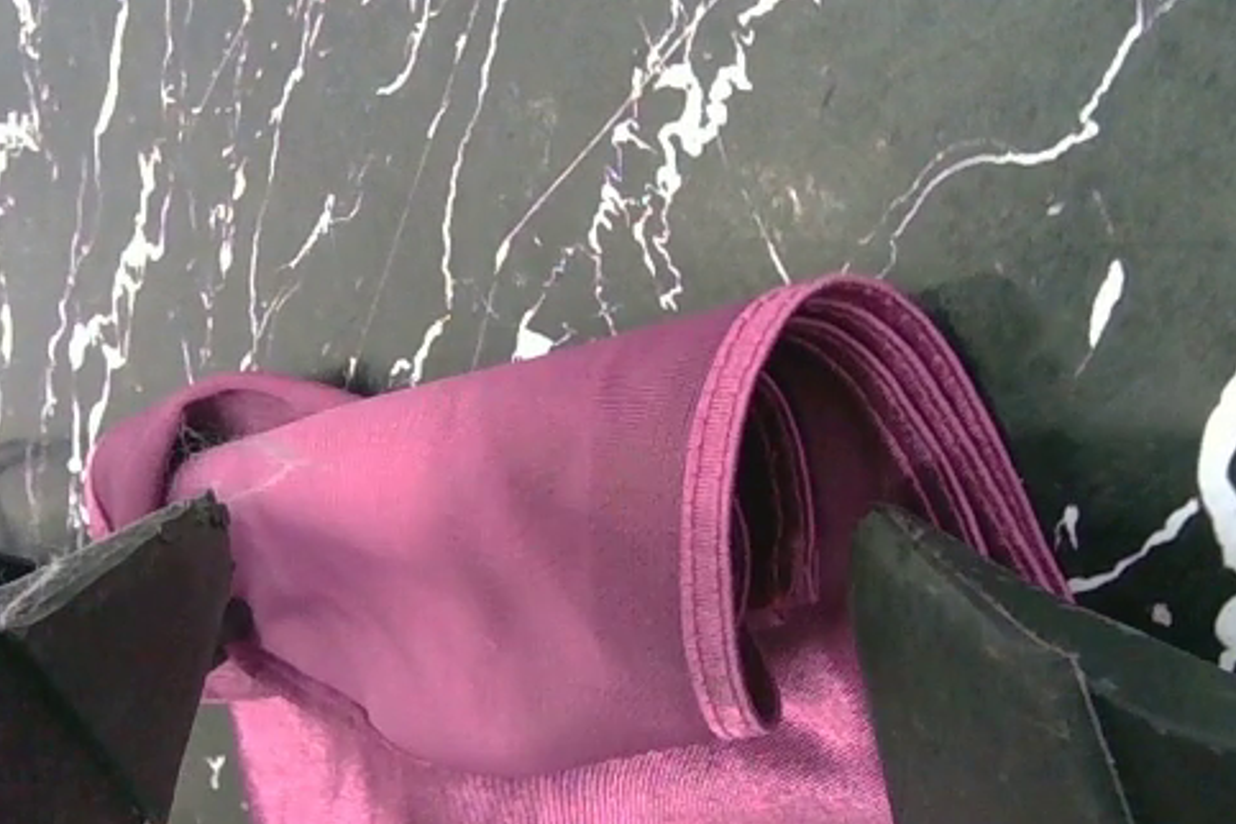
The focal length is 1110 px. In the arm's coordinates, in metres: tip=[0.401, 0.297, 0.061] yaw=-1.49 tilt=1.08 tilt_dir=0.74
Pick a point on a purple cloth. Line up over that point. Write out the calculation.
Purple cloth: at (543, 689)
Going straight down, the gripper lands at: (596, 510)
Gap right in the image ≈ -0.020 m
Gap up in the image ≈ -0.034 m
Image right, in the arm's axes = (cos(yaw), sin(yaw)) = (cos(-1.49), sin(-1.49)) = (0.081, -0.997)
Image up, in the arm's axes = (-sin(yaw), cos(yaw)) = (0.997, 0.081)
Move = gap right · image right + gap up · image up = -0.020 · (0.081, -0.997) + (-0.034) · (0.997, 0.081) = (-0.036, 0.017) m
New position = tip + move = (0.401, 0.297) + (-0.036, 0.017) = (0.365, 0.314) m
Distance to move = √((-0.036)² + 0.017²) = 0.040 m
Lined up before moving (within 0.02 m)? 0.040 ≥ 0.02, so no
